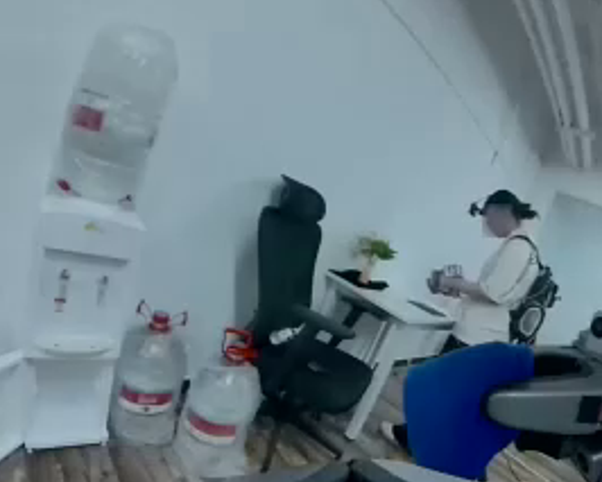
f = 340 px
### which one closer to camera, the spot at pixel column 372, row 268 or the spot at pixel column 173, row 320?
spot at pixel column 173, row 320

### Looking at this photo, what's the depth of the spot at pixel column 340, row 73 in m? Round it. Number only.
1.6

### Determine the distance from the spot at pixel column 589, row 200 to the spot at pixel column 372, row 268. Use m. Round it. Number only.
3.3

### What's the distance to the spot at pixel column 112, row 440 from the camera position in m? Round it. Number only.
1.1

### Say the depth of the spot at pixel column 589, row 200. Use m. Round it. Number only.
3.2

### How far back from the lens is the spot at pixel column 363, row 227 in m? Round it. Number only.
2.1

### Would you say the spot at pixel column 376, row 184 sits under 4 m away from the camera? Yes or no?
yes

